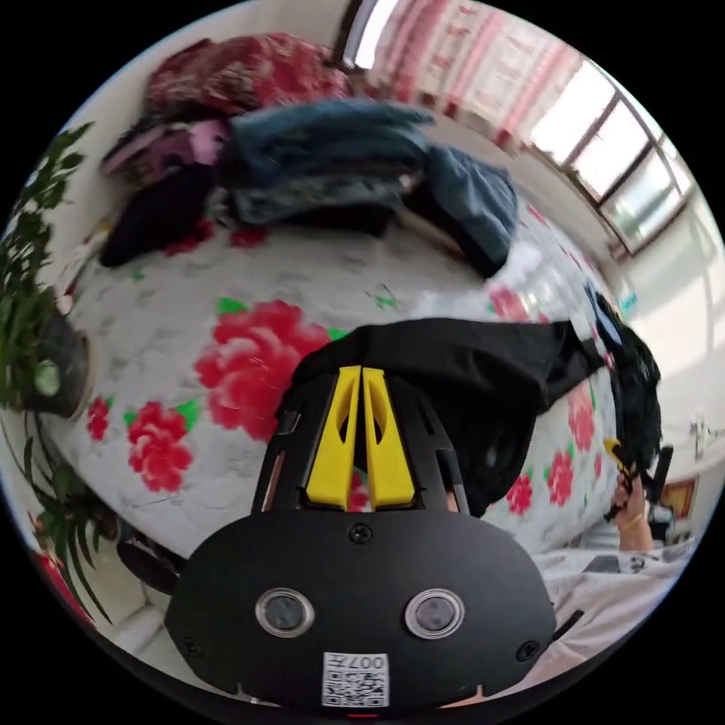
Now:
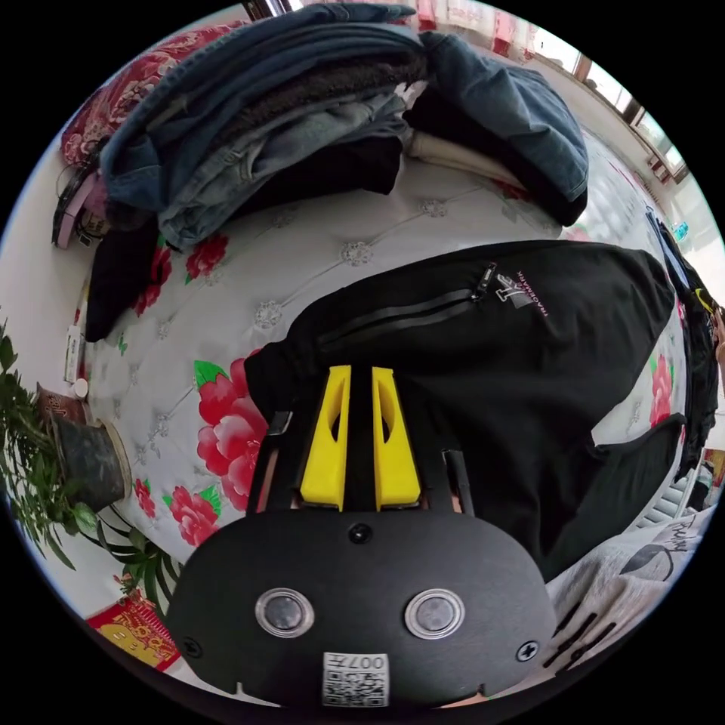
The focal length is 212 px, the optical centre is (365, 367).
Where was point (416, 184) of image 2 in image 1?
[396, 240]
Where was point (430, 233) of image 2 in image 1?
[397, 267]
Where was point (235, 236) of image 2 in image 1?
[275, 232]
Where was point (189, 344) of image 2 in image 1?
[218, 286]
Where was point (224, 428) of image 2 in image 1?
[231, 347]
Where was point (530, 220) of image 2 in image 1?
[464, 274]
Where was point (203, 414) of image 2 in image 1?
[214, 334]
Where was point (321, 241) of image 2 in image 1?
[334, 254]
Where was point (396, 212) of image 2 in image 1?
[380, 252]
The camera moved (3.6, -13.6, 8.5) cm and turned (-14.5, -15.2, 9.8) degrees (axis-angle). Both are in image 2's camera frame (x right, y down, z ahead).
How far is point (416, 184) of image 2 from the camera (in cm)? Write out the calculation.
In image 1: (396, 240)
Lens distortion: too large to triangulate
Depth ≈ 20.2 cm
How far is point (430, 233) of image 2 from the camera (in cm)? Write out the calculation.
In image 1: (397, 267)
Lens distortion: too large to triangulate
Depth ≈ 19.6 cm
